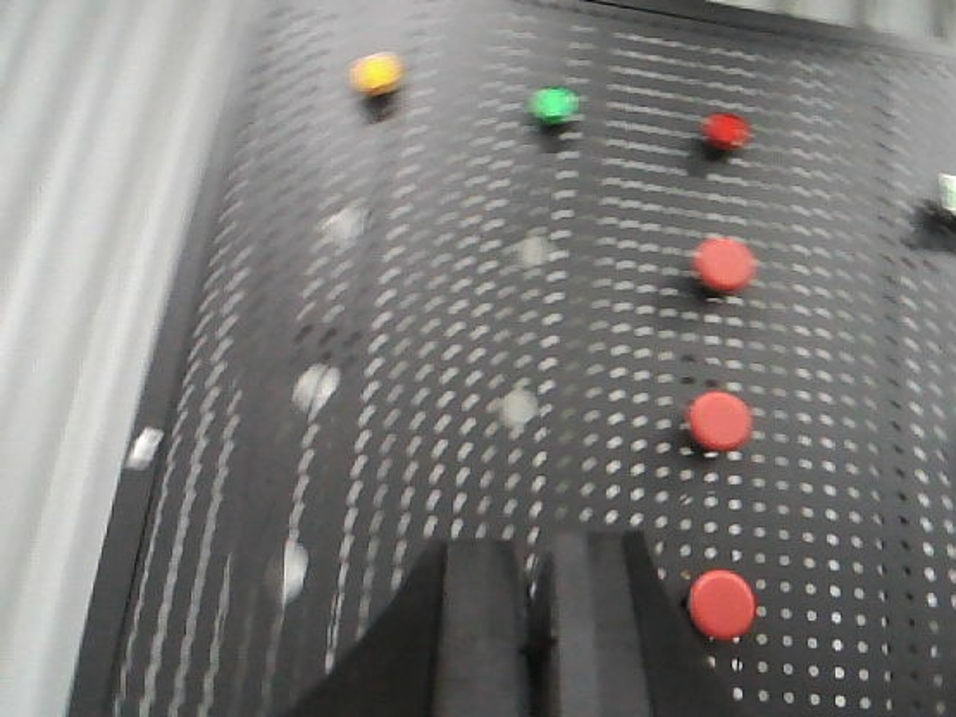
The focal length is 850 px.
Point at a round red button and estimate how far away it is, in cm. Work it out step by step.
Pixel: (720, 598)
Opposite edges: (688, 604), (755, 604)
Size in the image = 755 - 688 = 67 px
True size ≈ 3.9 cm
Distance = focal length · true size / size in the image = 850 · 3.9 / 67 = 49.5 cm
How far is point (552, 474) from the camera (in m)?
0.521
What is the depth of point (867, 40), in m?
0.673
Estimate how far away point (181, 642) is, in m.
0.469
